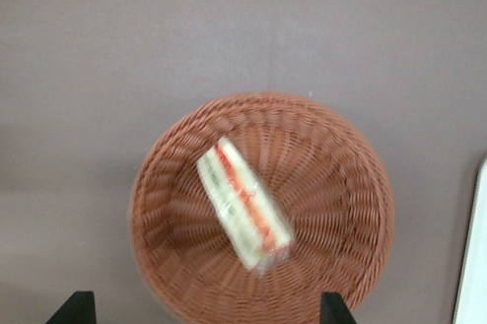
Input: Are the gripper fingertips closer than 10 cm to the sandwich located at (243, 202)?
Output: no
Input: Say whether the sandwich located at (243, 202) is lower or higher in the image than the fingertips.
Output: higher
